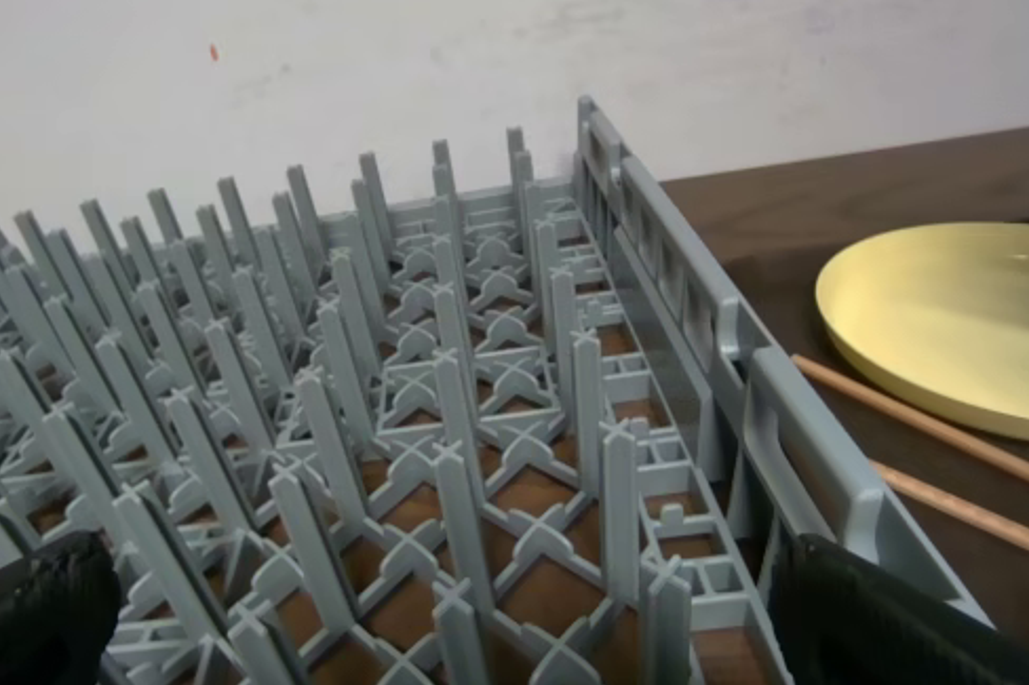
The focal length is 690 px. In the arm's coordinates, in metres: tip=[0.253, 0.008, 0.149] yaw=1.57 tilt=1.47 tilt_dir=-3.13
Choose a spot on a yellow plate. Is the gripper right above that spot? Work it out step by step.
Yellow plate: pixel (962, 302)
Where the gripper would land: below the image
Gap right in the image ≈ 0.268 m
Gap up in the image ≈ 0.260 m
Image right, in the arm's axes = (cos(yaw), sin(yaw)) = (cos(1.57), sin(1.57)) = (0.001, 1.000)
Image up, in the arm's axes = (-sin(yaw), cos(yaw)) = (-1.000, 0.001)
Move = gap right × image right + gap up × image up = 0.268 × (0.001, 1.000) + 0.260 × (-1.000, 0.001) = (-0.260, 0.268) m
New position = tip + move = (0.253, 0.008) + (-0.260, 0.268) = (-0.007, 0.276) m
Distance to move = √((-0.260)² + 0.268²) = 0.373 m
Lined up (within 0.02 m)? 0.373 ≥ 0.02, so no
